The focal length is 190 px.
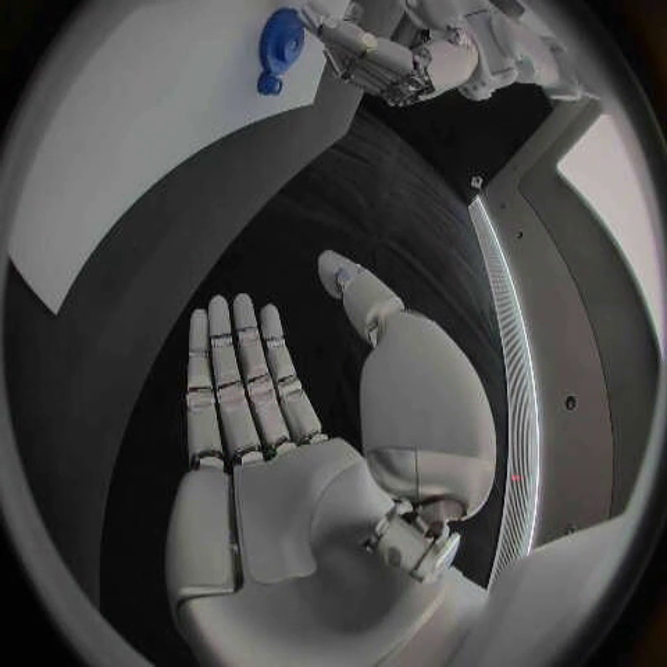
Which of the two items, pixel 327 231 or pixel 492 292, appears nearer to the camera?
pixel 327 231

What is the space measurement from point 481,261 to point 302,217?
1.853m

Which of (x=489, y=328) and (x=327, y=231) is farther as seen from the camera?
(x=489, y=328)

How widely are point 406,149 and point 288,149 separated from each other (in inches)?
89.29

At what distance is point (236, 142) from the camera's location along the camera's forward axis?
0.493 ft

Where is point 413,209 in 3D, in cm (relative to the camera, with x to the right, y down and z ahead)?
(59.6, -69.4, 113.0)

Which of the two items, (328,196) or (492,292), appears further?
(492,292)

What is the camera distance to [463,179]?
2.007 meters

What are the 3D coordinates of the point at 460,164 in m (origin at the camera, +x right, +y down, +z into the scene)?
(1.888, -1.923, 1.866)

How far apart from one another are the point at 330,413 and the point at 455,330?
77.3 cm

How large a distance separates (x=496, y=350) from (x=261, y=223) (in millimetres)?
1596

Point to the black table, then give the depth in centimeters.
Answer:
(417, 195), 126.1 centimeters

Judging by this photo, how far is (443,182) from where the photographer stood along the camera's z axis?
1863mm

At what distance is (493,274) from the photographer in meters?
1.479

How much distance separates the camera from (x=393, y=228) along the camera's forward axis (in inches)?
36.80

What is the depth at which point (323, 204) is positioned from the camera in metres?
0.782

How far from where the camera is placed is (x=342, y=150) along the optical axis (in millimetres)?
1054

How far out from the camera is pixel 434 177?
68.33 inches
